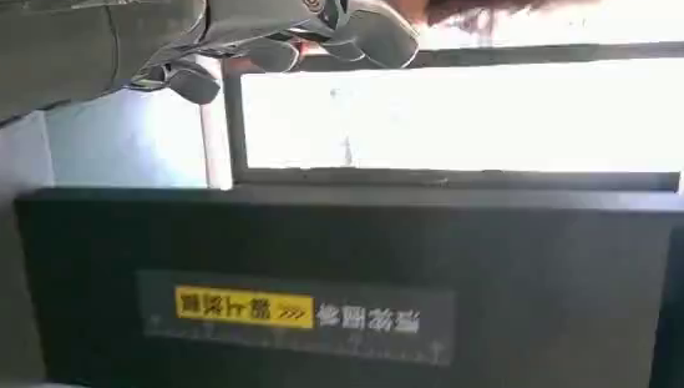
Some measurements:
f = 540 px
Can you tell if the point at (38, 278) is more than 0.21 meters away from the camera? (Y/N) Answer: Y
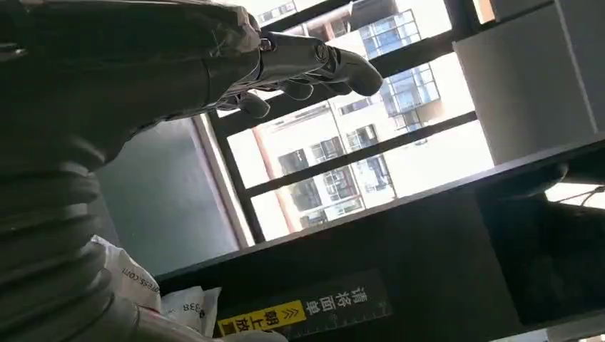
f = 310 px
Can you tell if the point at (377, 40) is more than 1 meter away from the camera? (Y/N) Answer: Y
